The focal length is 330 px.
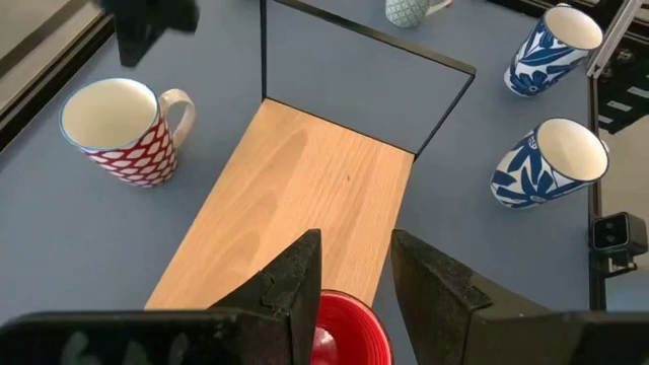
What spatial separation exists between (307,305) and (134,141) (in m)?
0.29

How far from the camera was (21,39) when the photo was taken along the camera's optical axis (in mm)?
1456

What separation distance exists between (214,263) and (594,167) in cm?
41.2

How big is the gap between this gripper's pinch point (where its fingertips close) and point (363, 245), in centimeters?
24.0

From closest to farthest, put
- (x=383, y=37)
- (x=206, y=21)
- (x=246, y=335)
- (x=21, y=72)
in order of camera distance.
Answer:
(x=246, y=335), (x=383, y=37), (x=206, y=21), (x=21, y=72)

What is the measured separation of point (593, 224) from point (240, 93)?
1.647 ft

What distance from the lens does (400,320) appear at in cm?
35.6

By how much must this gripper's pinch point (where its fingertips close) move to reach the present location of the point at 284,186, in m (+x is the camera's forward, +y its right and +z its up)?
(0.246, -0.057, 0.019)

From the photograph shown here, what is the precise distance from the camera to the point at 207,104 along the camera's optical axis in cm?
43.7

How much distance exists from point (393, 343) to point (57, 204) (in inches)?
15.75

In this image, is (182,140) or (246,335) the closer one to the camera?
(246,335)

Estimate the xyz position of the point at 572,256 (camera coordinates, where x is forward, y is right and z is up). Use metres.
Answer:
(0.417, 0.314, -0.090)

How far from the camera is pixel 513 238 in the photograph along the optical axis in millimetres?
416

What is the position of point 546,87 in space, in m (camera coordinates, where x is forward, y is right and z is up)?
(0.494, 0.332, 0.149)

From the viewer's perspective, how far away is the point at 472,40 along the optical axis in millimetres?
561

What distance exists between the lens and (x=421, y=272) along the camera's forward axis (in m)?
0.08

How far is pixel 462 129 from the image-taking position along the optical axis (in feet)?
1.57

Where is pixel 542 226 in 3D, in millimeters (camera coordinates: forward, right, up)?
(428, 282, -54)

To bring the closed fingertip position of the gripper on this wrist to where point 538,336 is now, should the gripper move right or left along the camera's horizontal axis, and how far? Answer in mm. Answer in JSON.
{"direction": "right", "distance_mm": 18}

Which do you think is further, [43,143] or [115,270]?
[43,143]

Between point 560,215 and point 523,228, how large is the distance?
6.3cm

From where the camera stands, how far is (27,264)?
0.34 m

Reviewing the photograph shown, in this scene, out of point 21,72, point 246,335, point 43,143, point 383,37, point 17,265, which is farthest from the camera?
point 21,72

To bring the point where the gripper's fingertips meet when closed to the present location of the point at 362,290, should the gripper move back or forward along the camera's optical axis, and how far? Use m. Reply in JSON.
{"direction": "forward", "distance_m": 0.217}

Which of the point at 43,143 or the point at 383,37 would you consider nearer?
the point at 383,37

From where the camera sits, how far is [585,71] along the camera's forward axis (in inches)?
22.31

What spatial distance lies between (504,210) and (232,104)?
38.8cm
